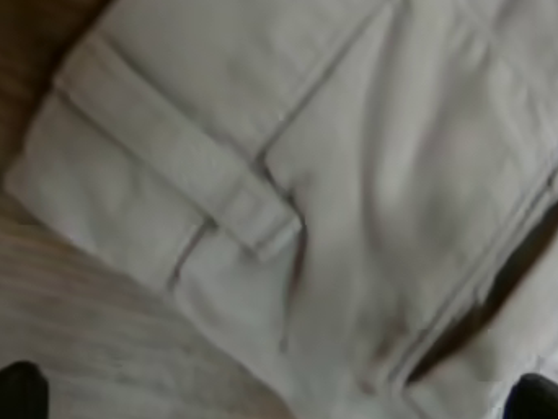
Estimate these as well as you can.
1. find the forward offset of the beige cloth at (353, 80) from the fingertips along the gripper's axis
Options: 28 millimeters | 6 millimeters | 13 millimeters | 60 millimeters
60 millimeters
2. Is the beige cloth right of the gripper or left of it?
Options: left | right
right
3. Vertical offset of the beige cloth w.r.t. gripper axis, end-effector frame.
Options: 43 millimeters up | 43 millimeters down
43 millimeters up
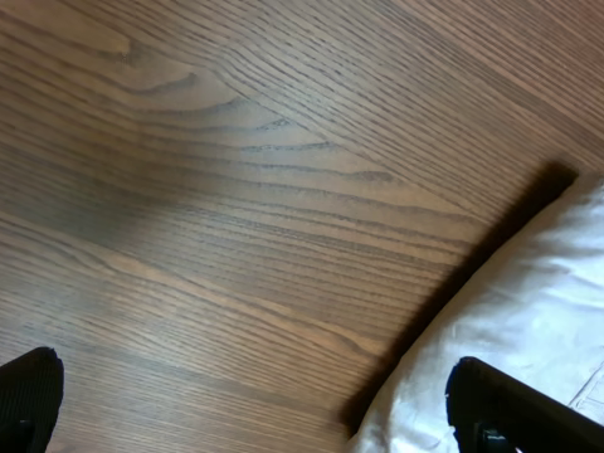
4. find the forward offset of the cloth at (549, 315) from the fingertips along the gripper's axis
Options: 254 millimeters | 163 millimeters
163 millimeters
5. Is the cloth right of the gripper or left of it?
Options: right | left
right
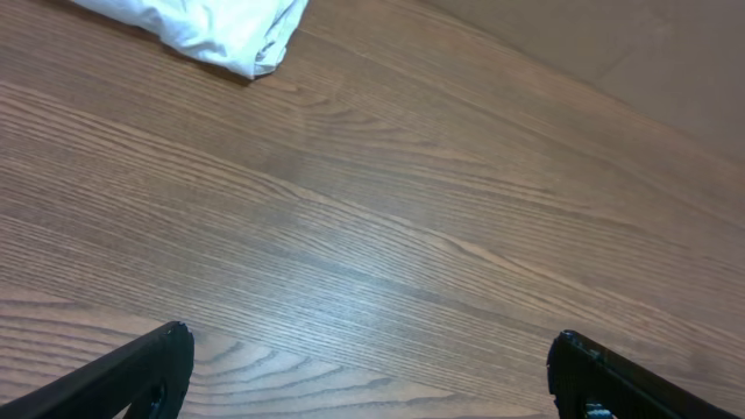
6. find the forward offset of the cloth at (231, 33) from the fingertips along the gripper's axis
Options: 1144 millimeters | 354 millimeters | 636 millimeters | 196 millimeters
354 millimeters
7. Is the cloth right of the gripper or left of it?
Options: right | left
left
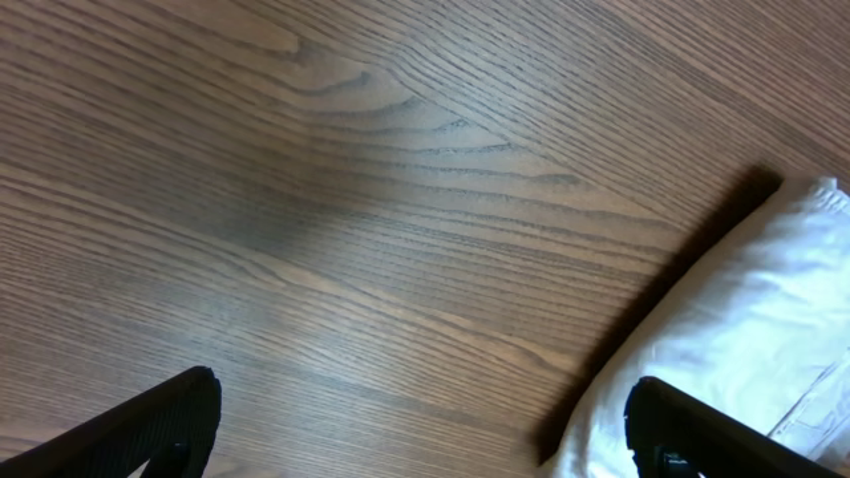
8. find the forward offset of the cloth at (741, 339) from the fingertips along the gripper's axis
Options: 165 millimeters | 84 millimeters | 324 millimeters
165 millimeters
9. Is the cloth right of the gripper or left of it?
Options: left | right
right
